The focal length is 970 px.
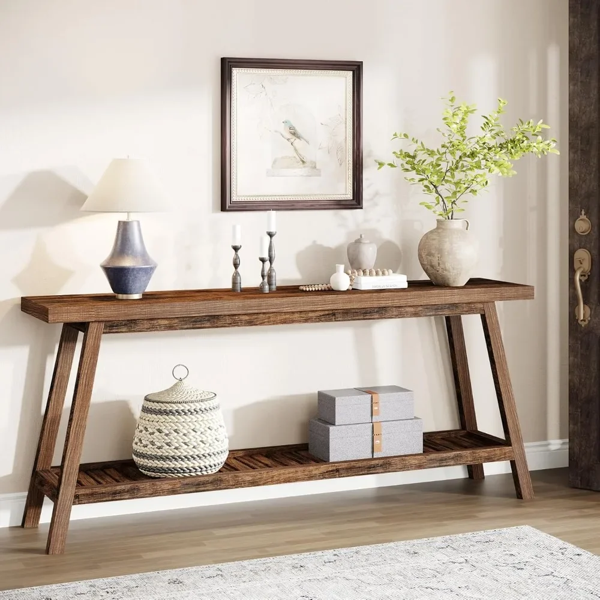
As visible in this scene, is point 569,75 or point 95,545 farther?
point 569,75

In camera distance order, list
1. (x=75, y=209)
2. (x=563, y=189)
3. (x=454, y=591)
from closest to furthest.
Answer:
(x=454, y=591) < (x=75, y=209) < (x=563, y=189)

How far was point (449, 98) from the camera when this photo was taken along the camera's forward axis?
4.13 metres

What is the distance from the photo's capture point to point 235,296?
3584mm

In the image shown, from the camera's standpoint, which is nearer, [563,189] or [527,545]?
[527,545]

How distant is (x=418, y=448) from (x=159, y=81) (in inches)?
69.9

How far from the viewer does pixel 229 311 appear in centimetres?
346

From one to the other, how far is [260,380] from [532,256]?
1381 millimetres

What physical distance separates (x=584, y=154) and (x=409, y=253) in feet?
2.75

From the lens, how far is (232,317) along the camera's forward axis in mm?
3523

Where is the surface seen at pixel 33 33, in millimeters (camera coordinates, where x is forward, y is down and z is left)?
(3580, -987, 987)

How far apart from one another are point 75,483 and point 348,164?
1703mm

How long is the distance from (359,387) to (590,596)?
4.84 feet

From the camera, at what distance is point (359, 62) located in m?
4.00

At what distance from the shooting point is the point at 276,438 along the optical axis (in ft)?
13.3

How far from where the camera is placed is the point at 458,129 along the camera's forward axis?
3895 mm

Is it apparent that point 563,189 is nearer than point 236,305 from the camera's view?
No

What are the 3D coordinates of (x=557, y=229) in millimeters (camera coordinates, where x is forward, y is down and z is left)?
(4422, -322, -1175)

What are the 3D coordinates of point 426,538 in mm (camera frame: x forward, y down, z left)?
(3480, 858, -457)

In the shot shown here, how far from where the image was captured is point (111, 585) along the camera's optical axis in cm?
303

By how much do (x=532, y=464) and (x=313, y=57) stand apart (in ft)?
6.86

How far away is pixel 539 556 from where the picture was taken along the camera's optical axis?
327 cm

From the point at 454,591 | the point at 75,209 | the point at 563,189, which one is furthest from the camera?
the point at 563,189
